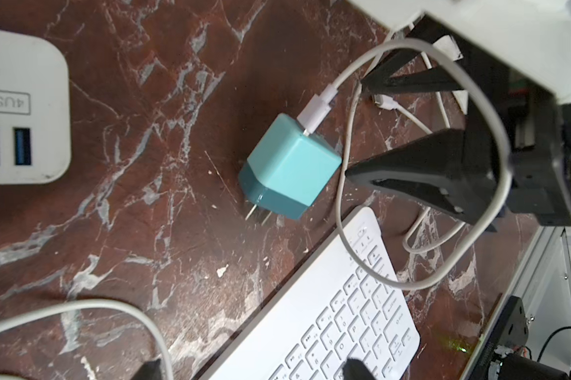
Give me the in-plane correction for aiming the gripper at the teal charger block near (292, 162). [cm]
Right: 2.1 centimeters, then up: 2.1 centimeters
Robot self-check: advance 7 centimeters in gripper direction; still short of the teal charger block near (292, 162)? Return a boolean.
True
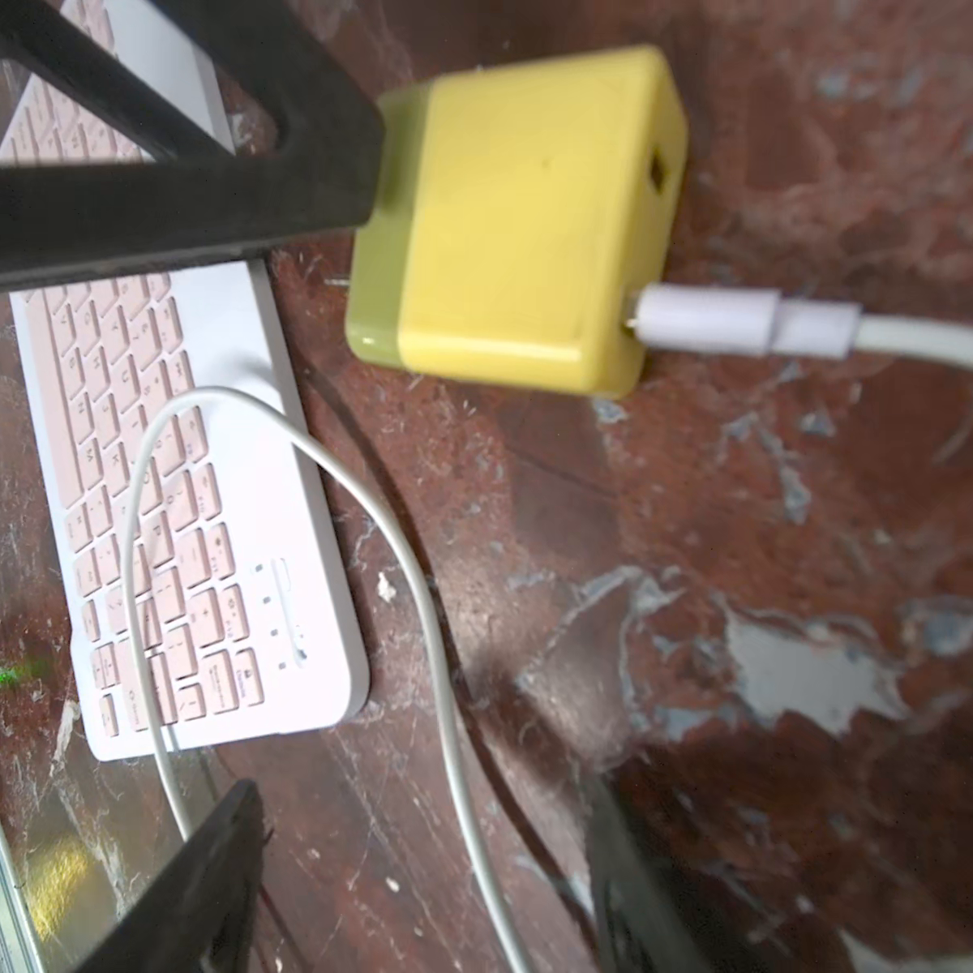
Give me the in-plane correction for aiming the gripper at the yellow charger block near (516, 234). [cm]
Right: 1.3 centimeters, then up: 8.3 centimeters
